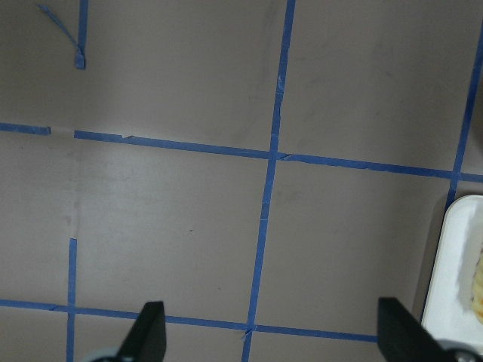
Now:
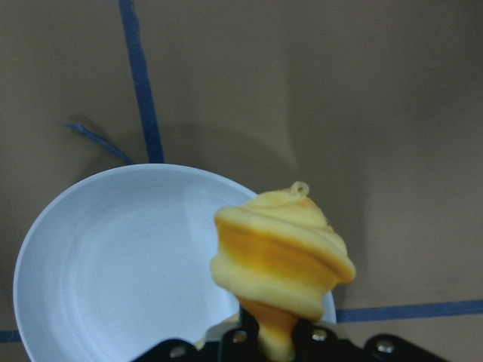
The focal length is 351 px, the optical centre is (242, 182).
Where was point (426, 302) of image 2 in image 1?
[208, 146]
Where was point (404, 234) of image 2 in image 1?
[201, 106]
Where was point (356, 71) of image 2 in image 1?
[190, 17]
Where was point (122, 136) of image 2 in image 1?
[67, 20]
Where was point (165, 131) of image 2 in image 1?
[90, 23]
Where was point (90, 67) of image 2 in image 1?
out of view
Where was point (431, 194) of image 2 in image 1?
[216, 87]
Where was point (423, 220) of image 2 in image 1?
[211, 100]
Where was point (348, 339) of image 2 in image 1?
on the gripper
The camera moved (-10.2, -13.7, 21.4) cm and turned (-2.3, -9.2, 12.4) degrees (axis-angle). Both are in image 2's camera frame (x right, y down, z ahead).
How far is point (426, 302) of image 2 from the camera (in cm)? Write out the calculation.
In image 1: (208, 146)
Lens distortion: small
With the camera's turn undone = (208, 146) rotated by (2.3, 9.2, -12.4) degrees = (256, 134)
Disparity in x = 256 - 426 = -170 px
Pixels from centre = 256 - 242 = 14 px
Depth = (focal length × move right - pixels from centre × move ahead) / disparity = (351 × (-10.2) - 14 × 21.4) / (-170) = (-3580.2 - 299.6) / (-170) = -3879.8 / (-170) = 22.8 cm
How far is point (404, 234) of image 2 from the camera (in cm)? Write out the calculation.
In image 1: (201, 106)
Lens distortion: small
With the camera's turn undone = (201, 106) rotated by (2.3, 9.2, -12.4) degrees = (240, 97)
Disparity in x = 240 - 404 = -164 px
Pixels from centre = 240 - 242 = -2 px
Depth = (focal length × move right - pixels from centre × move ahead) / disparity = (351 × (-10.2) - (-2) × 21.4) / (-164) = (-3580.2 - (-42.8)) / (-164) = -3537.4 / (-164) = 21.6 cm
